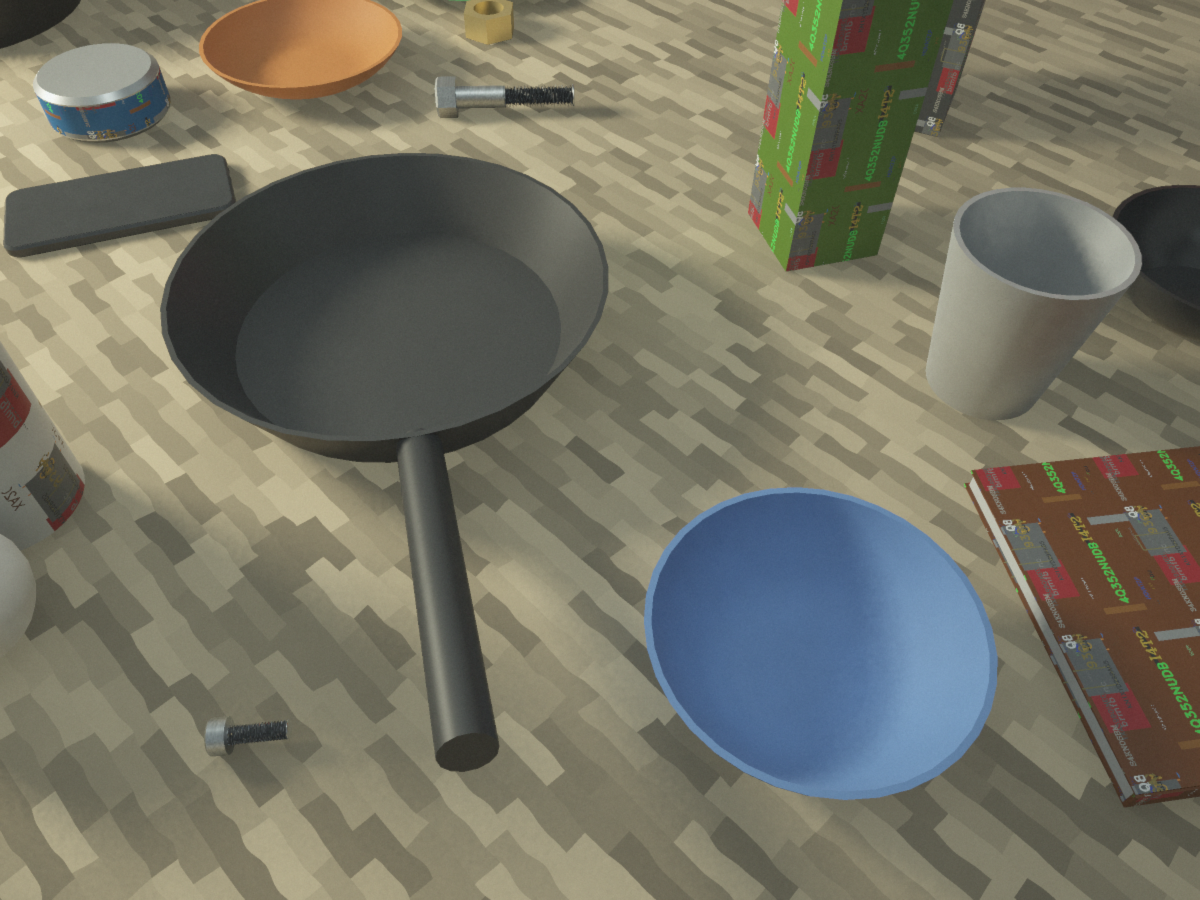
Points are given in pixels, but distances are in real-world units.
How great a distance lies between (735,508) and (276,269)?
32.9 cm

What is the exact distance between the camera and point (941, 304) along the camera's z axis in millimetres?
490

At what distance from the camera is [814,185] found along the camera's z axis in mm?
543

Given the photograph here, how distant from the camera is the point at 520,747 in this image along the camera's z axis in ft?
1.27

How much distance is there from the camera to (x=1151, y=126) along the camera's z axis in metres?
0.71

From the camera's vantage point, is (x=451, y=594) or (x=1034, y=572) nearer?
(x=451, y=594)

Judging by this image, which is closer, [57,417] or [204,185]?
[57,417]

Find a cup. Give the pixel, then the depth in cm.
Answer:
(1010,322), 45.0 cm

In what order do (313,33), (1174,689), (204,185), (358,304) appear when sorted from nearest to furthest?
(1174,689)
(358,304)
(204,185)
(313,33)

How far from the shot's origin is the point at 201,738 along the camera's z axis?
1.275ft

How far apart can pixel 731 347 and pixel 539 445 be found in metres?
0.13

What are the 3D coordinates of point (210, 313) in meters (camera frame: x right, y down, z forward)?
(-0.218, -0.076, 0.525)

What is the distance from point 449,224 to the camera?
0.60 metres

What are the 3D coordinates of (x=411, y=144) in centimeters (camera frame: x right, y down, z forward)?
(-13.6, -22.1, 67.7)

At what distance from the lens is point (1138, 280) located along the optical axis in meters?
0.53

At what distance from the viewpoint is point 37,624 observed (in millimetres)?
422

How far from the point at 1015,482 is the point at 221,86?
637mm

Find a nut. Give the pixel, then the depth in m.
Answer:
(489,20), 0.760 m

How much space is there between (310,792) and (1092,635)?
1.114ft
